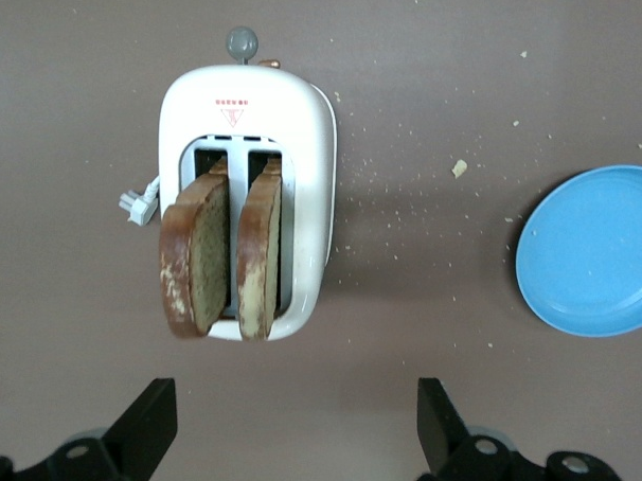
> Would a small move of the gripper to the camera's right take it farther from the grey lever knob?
yes
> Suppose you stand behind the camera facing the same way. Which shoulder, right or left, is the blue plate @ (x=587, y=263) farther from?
left
